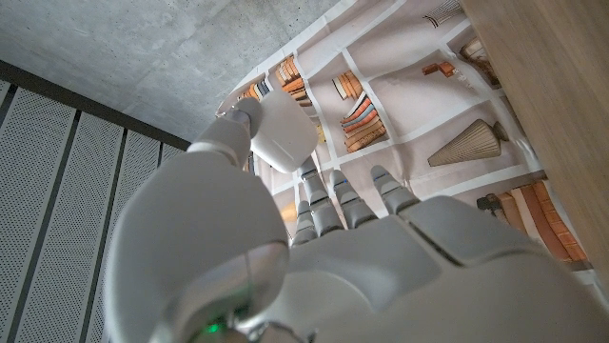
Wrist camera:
Say the depth of point (382, 23). 63.0cm.
depth from camera for point (370, 37) 64.1cm.
Quick one: point (469, 171) nearer the lens than point (525, 63)? (yes/no) No.
How much distance separates the camera from point (540, 195)? 36.9cm.
